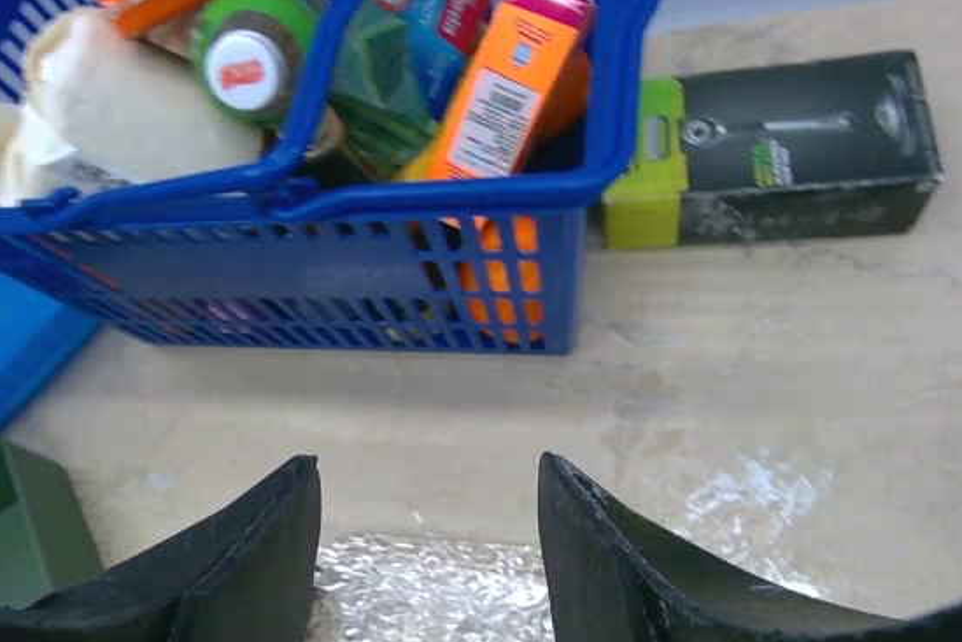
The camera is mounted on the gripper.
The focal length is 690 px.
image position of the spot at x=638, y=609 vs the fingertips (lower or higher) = lower
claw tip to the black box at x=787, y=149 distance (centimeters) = 36.4
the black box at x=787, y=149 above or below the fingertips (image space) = above
